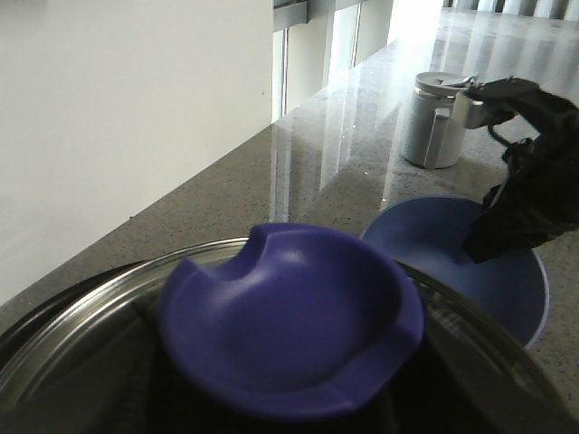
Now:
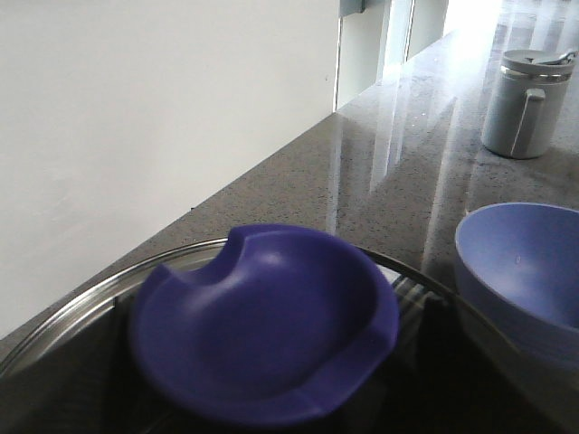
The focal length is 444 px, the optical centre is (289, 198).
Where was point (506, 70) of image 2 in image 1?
[419, 91]
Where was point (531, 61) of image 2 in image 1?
[440, 82]
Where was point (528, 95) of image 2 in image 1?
[436, 114]
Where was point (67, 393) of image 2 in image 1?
on the gripper
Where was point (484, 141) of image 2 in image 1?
[404, 153]
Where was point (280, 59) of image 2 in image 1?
[216, 77]
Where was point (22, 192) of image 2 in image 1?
out of view
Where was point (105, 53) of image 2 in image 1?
[42, 80]
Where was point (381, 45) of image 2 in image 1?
[326, 55]
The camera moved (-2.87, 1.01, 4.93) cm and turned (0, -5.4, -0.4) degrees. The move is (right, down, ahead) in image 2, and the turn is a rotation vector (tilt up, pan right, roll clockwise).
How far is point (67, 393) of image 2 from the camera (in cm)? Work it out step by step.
Same point in image 1: it moves with the camera, so can't triangulate
Depth ≈ 6.5 cm
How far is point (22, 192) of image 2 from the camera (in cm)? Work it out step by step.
Same point in image 1: out of view, so can't triangulate
Depth ≈ 31.4 cm
